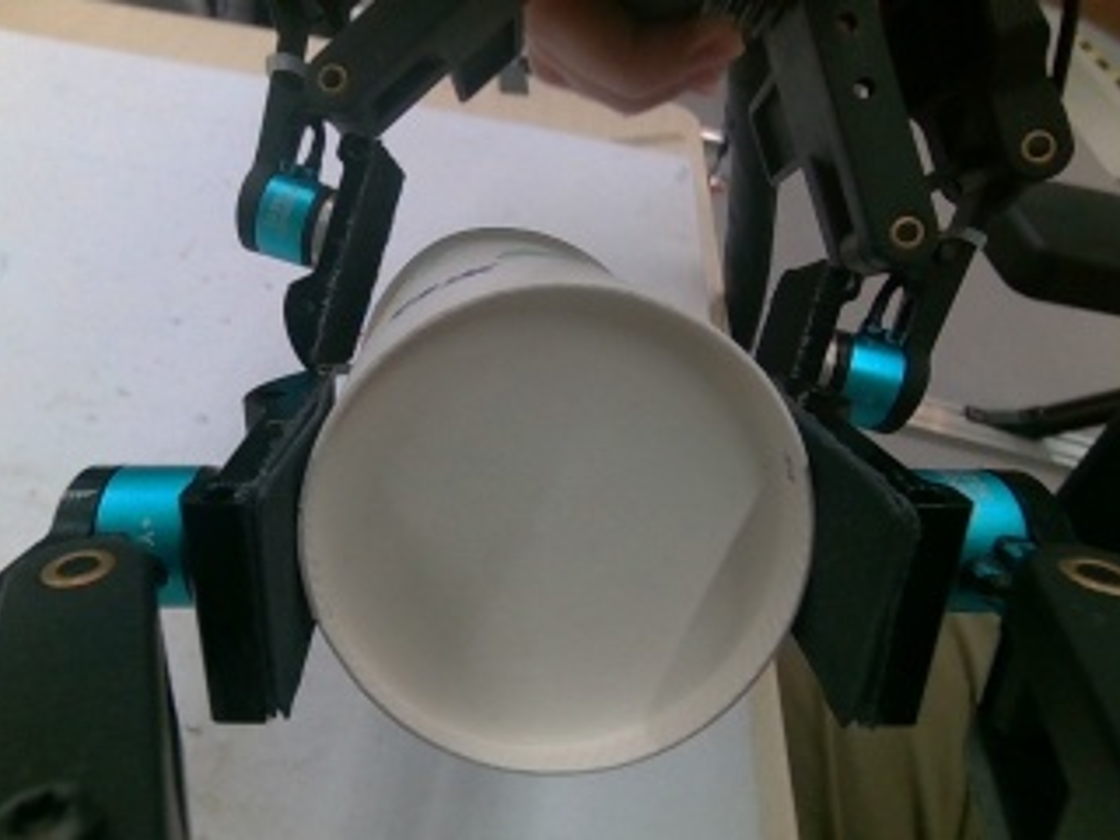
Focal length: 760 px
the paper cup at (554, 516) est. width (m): 0.06
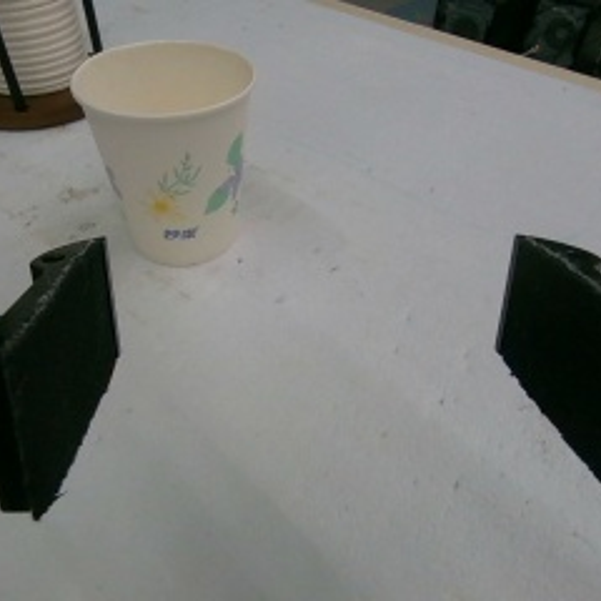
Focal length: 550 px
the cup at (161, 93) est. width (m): 0.06
